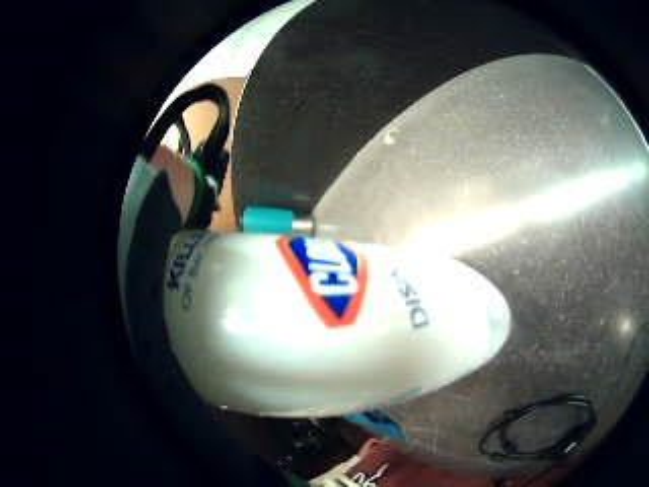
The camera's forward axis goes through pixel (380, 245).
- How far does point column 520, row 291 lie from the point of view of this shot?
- ~97 millimeters
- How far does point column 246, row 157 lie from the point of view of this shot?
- ~188 millimeters
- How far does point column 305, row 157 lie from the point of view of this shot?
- ~238 millimeters
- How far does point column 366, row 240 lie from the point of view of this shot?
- ~237 millimeters
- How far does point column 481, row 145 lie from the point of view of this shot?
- ~120 millimeters
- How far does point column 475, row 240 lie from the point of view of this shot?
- ~130 millimeters
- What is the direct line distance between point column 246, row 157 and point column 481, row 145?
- ~329 millimeters
